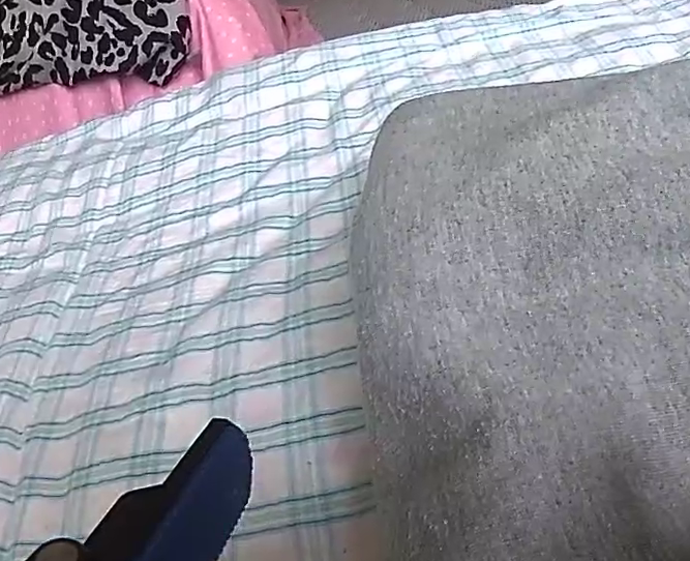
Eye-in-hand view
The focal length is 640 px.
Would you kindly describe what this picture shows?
A grey piece of fabric lies on a checked sheet, with pink dotted and animal-print fabrics at the top left and a dark gripper finger at the lower left.
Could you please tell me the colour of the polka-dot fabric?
Pink with white dots
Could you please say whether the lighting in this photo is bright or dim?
Fairly bright
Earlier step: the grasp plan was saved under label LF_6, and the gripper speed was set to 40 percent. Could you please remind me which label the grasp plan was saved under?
The grasp plan was saved under the label LF_6.
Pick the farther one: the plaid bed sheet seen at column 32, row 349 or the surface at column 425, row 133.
plaid bed sheet seen at column 32, row 349
